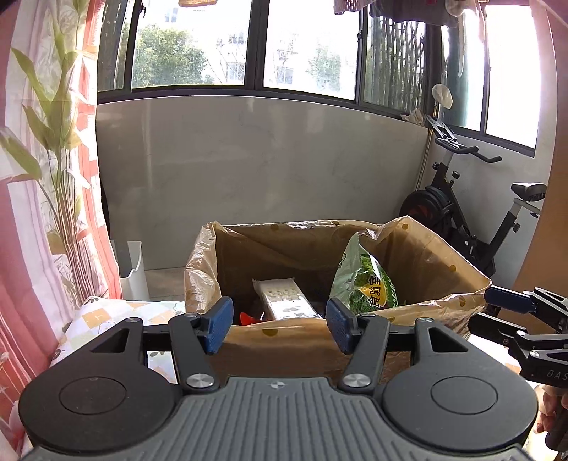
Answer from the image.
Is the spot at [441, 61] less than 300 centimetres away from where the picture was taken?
yes
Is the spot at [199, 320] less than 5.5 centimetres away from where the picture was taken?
no
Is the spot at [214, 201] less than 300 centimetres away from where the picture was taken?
yes
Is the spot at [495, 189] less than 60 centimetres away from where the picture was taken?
no
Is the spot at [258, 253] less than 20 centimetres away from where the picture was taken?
no
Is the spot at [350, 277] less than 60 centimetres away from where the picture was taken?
yes
